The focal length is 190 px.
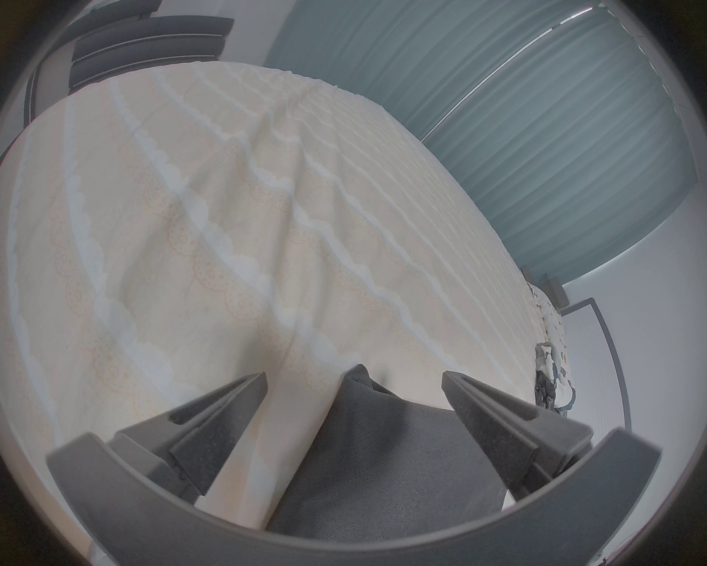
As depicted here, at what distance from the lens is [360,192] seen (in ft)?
0.745

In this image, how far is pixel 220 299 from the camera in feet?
0.309

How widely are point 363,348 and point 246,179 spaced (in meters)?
0.165

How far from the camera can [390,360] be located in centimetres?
14.4

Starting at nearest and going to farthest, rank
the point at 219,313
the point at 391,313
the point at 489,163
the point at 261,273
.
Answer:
the point at 219,313, the point at 261,273, the point at 391,313, the point at 489,163

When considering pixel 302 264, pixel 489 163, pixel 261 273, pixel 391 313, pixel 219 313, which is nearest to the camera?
pixel 219 313

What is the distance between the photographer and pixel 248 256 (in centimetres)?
11.4

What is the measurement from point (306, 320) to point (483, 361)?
26.6 centimetres

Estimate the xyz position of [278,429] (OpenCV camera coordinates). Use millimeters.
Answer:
(-39, 78, 83)

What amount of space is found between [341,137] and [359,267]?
10.45 inches

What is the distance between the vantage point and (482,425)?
5.3 centimetres

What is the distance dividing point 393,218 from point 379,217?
3.0cm

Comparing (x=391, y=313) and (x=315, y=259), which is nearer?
(x=315, y=259)

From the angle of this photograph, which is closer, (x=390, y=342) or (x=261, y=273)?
(x=261, y=273)

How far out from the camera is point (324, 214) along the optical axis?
171 millimetres

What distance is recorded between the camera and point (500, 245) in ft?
2.843

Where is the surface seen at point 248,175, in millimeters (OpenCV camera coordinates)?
(-89, -91, 137)

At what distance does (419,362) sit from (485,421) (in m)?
0.113

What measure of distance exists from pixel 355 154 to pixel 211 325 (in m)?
0.312

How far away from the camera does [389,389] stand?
0.435 feet

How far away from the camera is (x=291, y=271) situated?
0.419 feet

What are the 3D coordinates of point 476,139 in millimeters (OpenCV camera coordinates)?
(824, -958, 948)

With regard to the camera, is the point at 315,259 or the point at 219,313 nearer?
the point at 219,313
